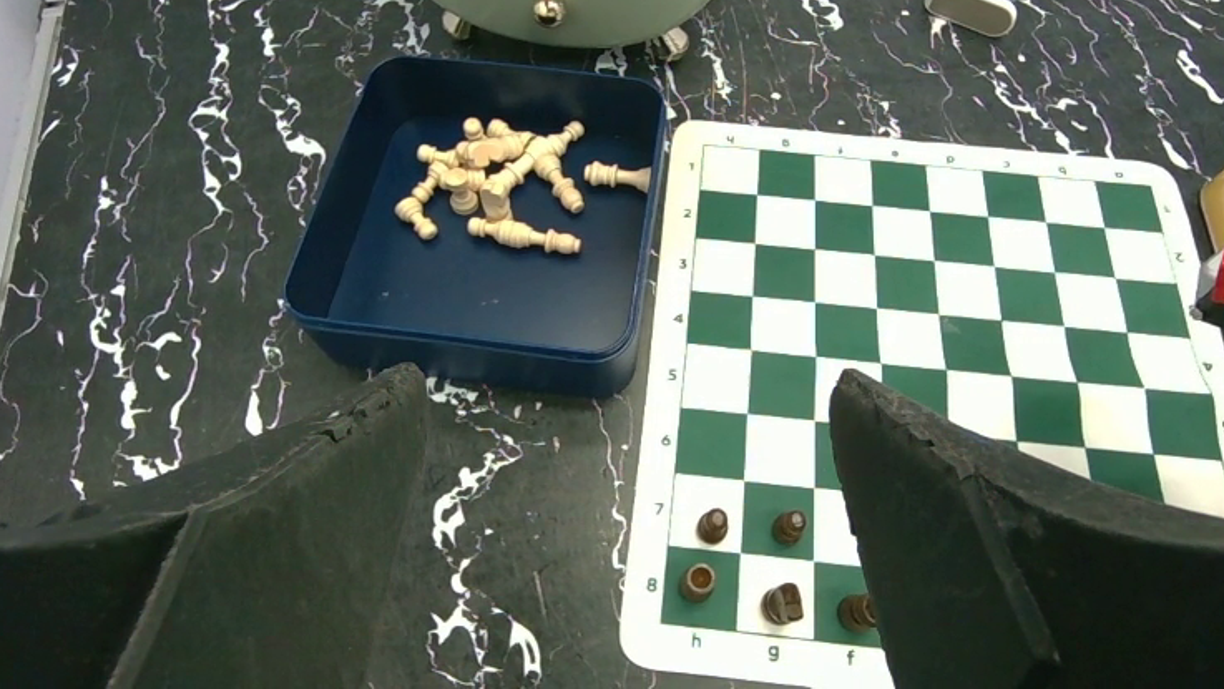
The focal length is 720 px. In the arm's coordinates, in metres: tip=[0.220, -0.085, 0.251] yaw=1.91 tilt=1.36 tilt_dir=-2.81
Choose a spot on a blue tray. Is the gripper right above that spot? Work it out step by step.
Blue tray: pixel (507, 316)
Where the gripper would land: (623, 555)
Error right in the picture ≈ -0.069 m
Error up in the picture ≈ 0.132 m
Picture right, in the arm's axes = (cos(yaw), sin(yaw)) = (cos(1.91), sin(1.91)) = (-0.333, 0.943)
Picture up, in the arm's axes = (-sin(yaw), cos(yaw)) = (-0.943, -0.333)
Move = error right · picture right + error up · picture up = -0.069 · (-0.333, 0.943) + 0.132 · (-0.943, -0.333) = (-0.101, -0.109) m
Target = tip + move = (0.220, -0.085) + (-0.101, -0.109) = (0.119, -0.194) m
Length of the move = √((-0.101)² + (-0.109)²) = 0.149 m
Lined up (within 0.02 m)? 0.149 ≥ 0.02, so no
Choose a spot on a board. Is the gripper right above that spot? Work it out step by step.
Board: pixel (975, 273)
Where the gripper would land: (623, 555)
Error right in the picture ≈ 0.212 m
Error up in the picture ≈ 0.163 m
Picture right, in the arm's axes = (cos(yaw), sin(yaw)) = (cos(1.91), sin(1.91)) = (-0.333, 0.943)
Picture up, in the arm's axes = (-sin(yaw), cos(yaw)) = (-0.943, -0.333)
Move = error right · picture right + error up · picture up = 0.212 · (-0.333, 0.943) + 0.163 · (-0.943, -0.333) = (-0.224, 0.146) m
Target = tip + move = (0.220, -0.085) + (-0.224, 0.146) = (-0.004, 0.061) m
Length of the move = √((-0.224)² + 0.146²) = 0.267 m
Lined up (within 0.02 m)? 0.267 ≥ 0.02, so no
